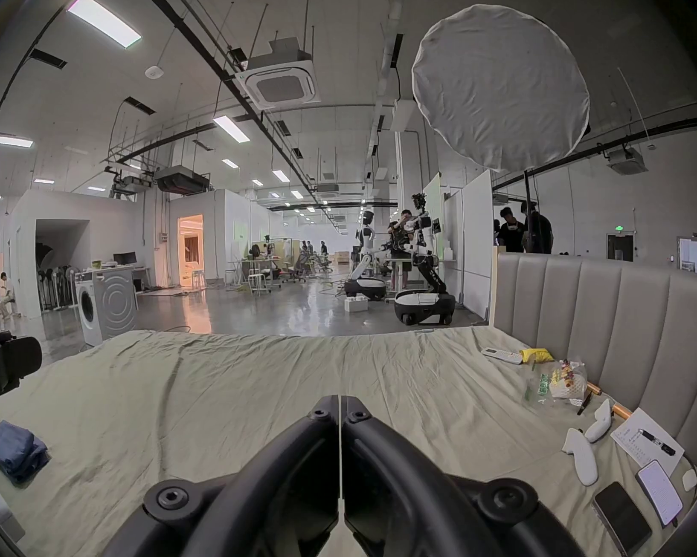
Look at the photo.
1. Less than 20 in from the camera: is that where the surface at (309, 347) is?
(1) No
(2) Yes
1
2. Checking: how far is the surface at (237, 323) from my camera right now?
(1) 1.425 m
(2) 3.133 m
2
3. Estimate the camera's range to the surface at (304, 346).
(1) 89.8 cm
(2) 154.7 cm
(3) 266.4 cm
1
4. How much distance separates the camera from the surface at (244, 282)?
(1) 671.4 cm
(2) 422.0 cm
1
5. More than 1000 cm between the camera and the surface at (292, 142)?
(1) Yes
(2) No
2
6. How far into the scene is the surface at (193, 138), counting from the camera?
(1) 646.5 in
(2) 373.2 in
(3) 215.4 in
3
